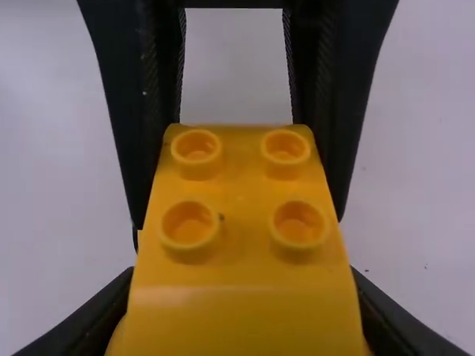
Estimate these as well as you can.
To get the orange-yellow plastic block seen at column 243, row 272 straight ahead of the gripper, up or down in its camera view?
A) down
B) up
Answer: B
